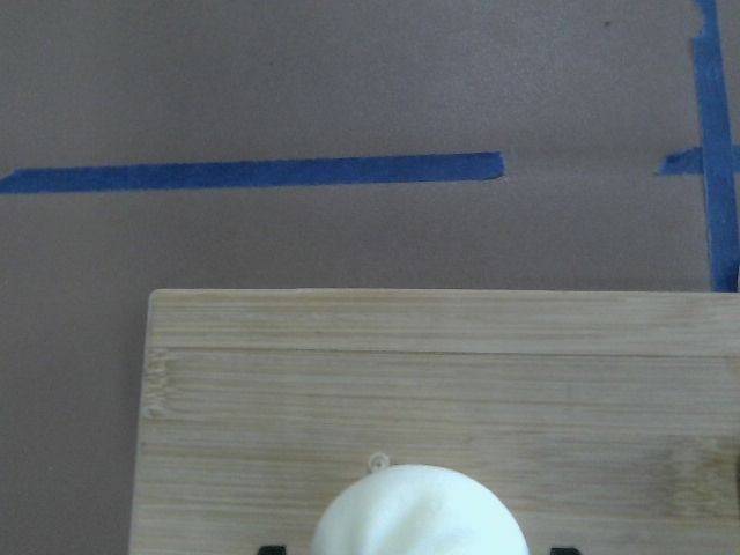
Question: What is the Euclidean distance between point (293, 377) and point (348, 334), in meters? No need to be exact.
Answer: 0.02

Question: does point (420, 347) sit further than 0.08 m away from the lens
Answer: Yes

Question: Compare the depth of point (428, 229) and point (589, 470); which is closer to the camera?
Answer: point (589, 470)

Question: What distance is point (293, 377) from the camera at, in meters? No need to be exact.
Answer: 0.17

